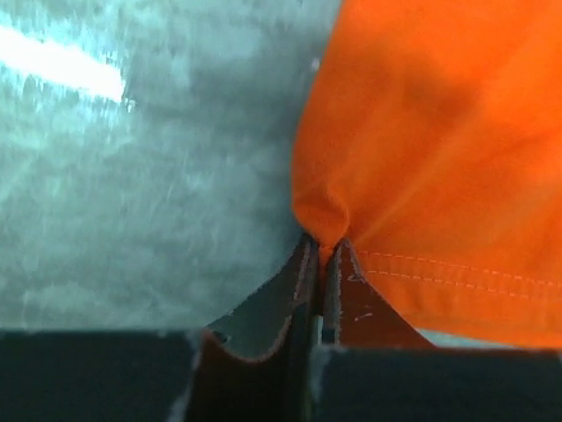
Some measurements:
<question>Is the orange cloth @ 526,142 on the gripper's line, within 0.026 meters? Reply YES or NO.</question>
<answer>NO.</answer>
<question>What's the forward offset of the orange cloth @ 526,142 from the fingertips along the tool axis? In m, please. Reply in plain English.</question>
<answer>0.026 meters in the pointing direction.</answer>
